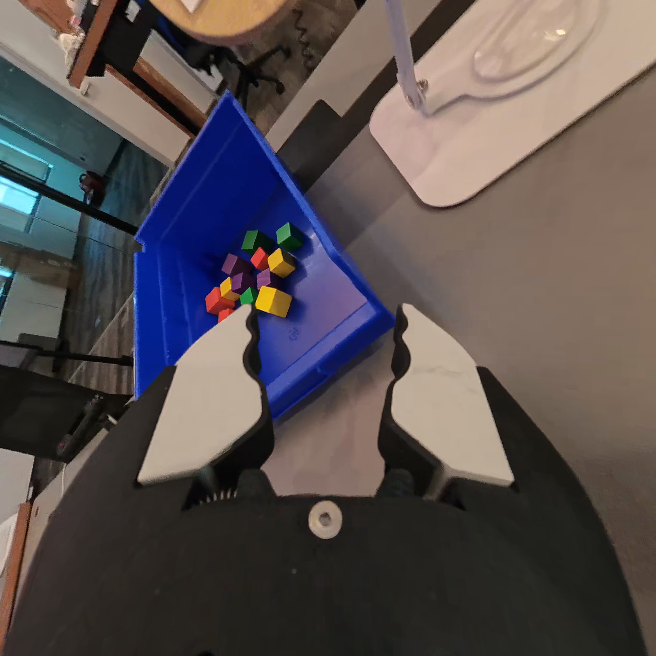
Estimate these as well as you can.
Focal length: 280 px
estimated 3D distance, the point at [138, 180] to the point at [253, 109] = 2.94 m
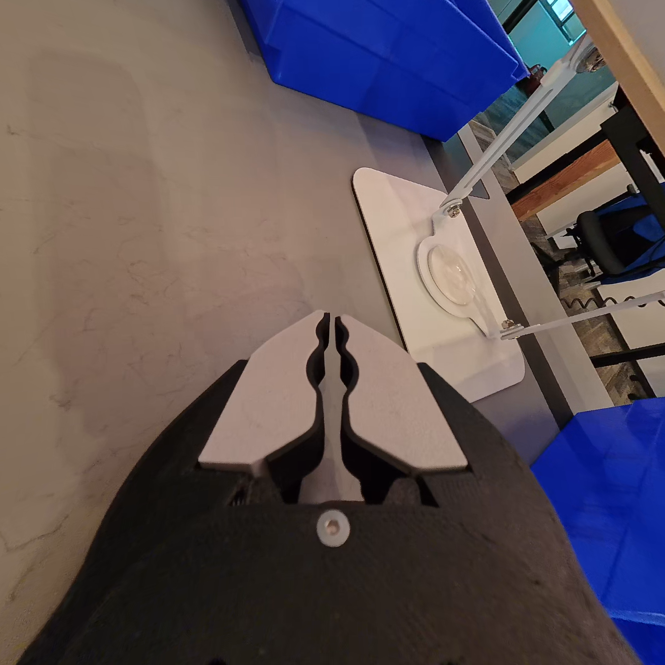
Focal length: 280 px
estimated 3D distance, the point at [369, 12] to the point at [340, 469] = 0.31 m
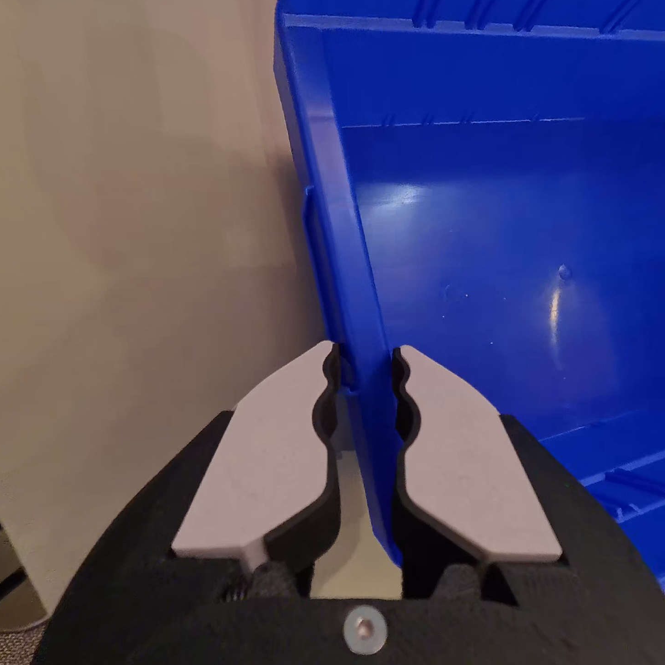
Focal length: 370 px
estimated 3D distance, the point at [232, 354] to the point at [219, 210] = 0.07 m
